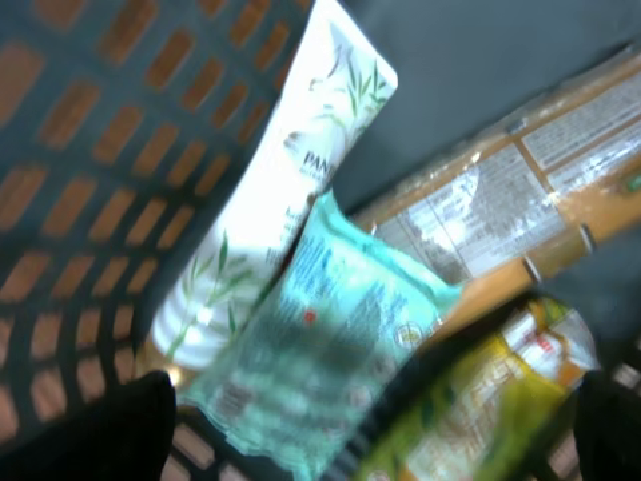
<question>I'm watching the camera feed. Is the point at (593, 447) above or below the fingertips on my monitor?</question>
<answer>Below.</answer>
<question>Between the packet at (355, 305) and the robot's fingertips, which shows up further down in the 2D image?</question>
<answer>The robot's fingertips.</answer>
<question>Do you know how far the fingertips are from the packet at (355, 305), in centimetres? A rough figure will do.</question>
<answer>Approximately 10 cm.</answer>
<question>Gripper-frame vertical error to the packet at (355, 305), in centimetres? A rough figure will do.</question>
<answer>Down: 4 cm.</answer>
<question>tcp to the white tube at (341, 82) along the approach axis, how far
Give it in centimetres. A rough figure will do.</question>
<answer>Approximately 14 cm.</answer>
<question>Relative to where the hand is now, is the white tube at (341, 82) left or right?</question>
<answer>Left.</answer>
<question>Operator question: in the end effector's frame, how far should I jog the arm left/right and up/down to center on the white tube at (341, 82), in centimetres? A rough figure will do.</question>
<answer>Left: 1 cm, up: 5 cm.</answer>
